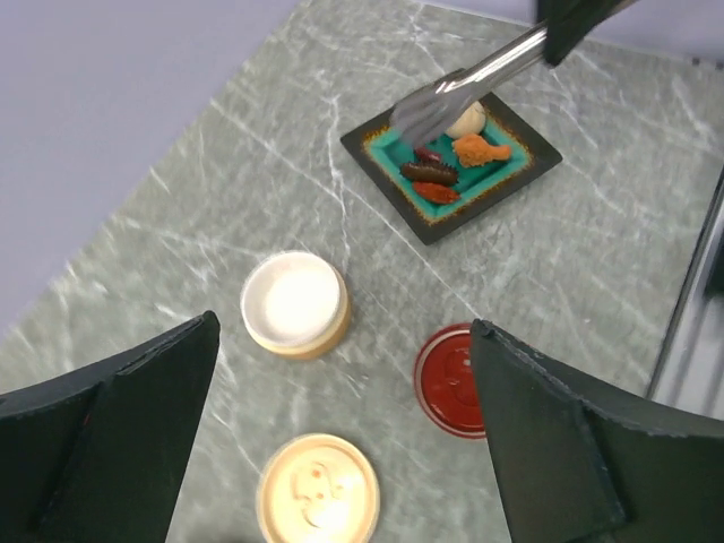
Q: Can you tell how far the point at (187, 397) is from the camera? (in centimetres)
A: Its depth is about 12.4 centimetres.
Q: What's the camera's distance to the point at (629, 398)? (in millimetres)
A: 83 millimetres, roughly.
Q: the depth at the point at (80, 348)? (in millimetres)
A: About 551 millimetres from the camera.
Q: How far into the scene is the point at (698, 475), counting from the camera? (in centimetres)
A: Depth: 4.9 centimetres.
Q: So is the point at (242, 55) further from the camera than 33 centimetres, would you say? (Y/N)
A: Y
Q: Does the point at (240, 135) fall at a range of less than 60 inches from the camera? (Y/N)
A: Y
